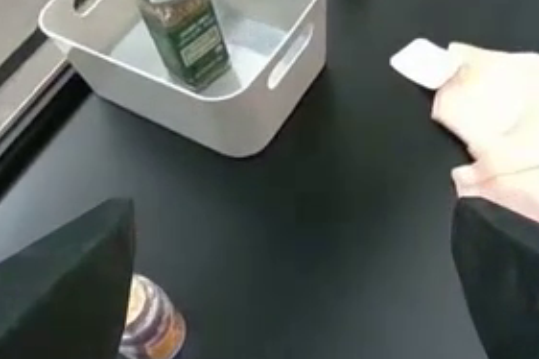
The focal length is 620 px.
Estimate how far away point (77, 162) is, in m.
0.490
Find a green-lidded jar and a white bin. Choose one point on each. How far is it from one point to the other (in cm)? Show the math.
Green-lidded jar: pixel (177, 4), depth ≈ 42.4 cm
White bin: pixel (231, 116), depth ≈ 41.1 cm
Gap across the image ≈ 8.4 cm
Depth gap = 42.4 − 41.1 = 1.3 cm
Total distance = √(gap across the image² + depth gap²) = √(8.4² + 1.3²) = 8.5 cm
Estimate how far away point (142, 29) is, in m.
0.554
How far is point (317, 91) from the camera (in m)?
0.481
